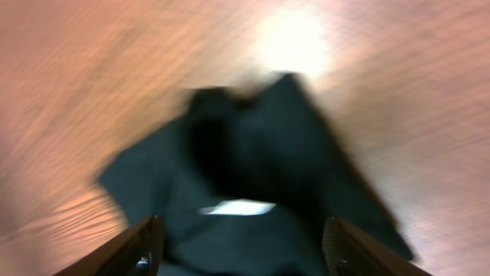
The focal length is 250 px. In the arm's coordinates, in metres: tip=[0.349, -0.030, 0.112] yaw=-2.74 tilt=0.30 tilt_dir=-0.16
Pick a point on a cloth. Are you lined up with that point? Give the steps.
Cloth: pixel (250, 149)
Going straight down, the gripper lands at: (277, 149)
Gap right in the image ~ -0.020 m
Gap up in the image ~ -0.001 m
Image right, in the arm's axes = (cos(yaw), sin(yaw)) = (cos(-2.74), sin(-2.74)) = (-0.920, -0.391)
Image up, in the arm's axes = (-sin(yaw), cos(yaw)) = (0.391, -0.920)
Move = gap right * image right + gap up * image up = -0.020 * (-0.920, -0.391) + (-0.001) * (0.391, -0.920) = (0.018, 0.009) m
New position = tip + move = (0.349, -0.030) + (0.018, 0.009) = (0.367, -0.021) m
Length of the move = sqrt(0.018**2 + 0.009**2) = 0.02012 m
Lined up (within 0.02 m)? 0.02012 >= 0.02, so no
